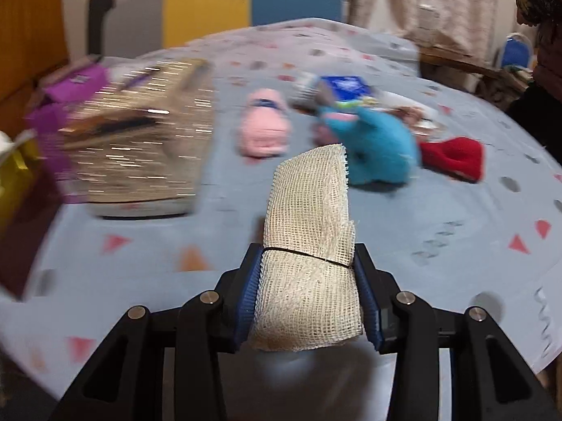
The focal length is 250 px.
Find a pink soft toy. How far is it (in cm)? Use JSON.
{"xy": [263, 126], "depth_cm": 25.9}
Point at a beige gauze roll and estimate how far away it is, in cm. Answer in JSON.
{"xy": [311, 250], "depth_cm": 10.5}
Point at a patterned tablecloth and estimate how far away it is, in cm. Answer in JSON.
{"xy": [455, 224], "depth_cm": 19.4}
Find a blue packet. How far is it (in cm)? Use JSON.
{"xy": [345, 88], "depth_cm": 31.3}
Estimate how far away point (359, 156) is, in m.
0.216
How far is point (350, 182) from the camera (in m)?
0.230
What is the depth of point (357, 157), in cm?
21.8
